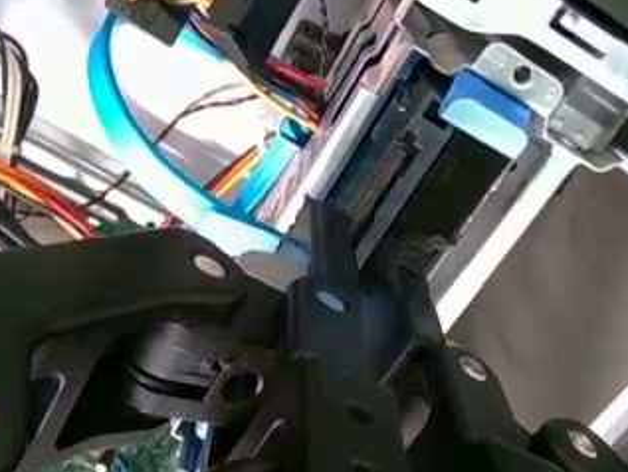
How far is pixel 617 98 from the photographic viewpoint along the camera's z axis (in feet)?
0.50

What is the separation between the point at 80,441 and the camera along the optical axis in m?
0.10

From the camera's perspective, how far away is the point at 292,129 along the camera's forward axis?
22.4 centimetres

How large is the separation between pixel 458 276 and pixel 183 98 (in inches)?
6.95

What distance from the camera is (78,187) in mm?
327

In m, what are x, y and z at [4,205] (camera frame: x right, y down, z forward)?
(-0.099, -0.010, 0.251)

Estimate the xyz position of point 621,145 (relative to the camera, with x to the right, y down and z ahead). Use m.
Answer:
(0.059, -0.017, 0.154)

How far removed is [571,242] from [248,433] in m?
0.19

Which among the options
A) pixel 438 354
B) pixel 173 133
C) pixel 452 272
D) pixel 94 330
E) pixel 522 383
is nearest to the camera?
pixel 94 330

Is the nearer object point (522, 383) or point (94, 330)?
point (94, 330)

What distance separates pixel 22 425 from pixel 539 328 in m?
0.22

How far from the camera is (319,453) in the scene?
0.268 ft

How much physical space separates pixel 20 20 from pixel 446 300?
21.5 centimetres

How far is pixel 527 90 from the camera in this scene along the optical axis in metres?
0.15

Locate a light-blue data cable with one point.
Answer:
(113, 116)

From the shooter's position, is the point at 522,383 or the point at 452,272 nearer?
the point at 452,272

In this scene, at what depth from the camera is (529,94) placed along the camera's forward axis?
5.87 inches

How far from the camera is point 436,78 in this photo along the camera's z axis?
15.6 centimetres
